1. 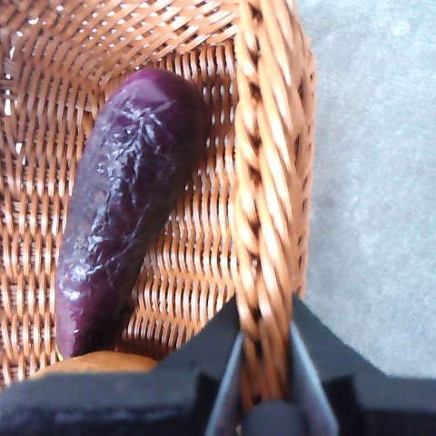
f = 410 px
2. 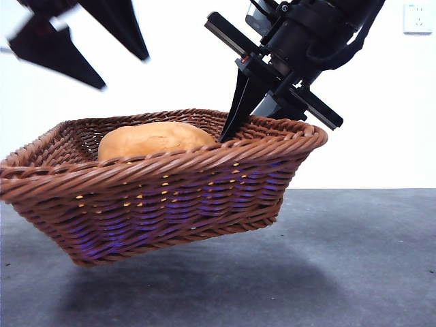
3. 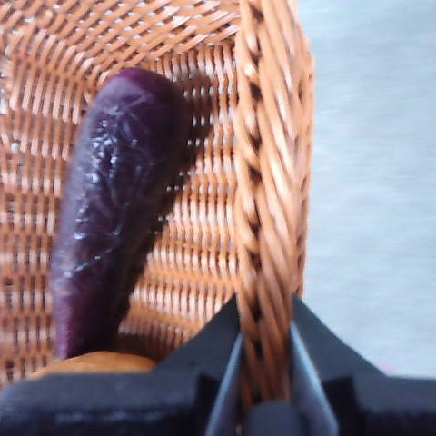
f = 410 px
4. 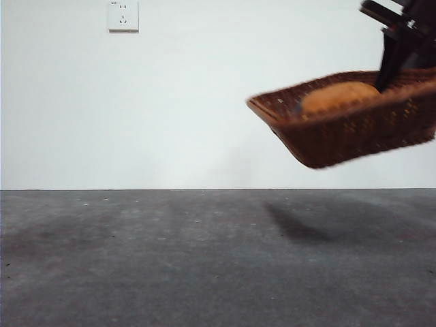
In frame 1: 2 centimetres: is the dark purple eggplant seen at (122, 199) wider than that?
yes
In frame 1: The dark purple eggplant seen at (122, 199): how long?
14.8 centimetres
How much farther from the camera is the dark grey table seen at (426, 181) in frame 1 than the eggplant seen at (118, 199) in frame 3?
3.5 centimetres
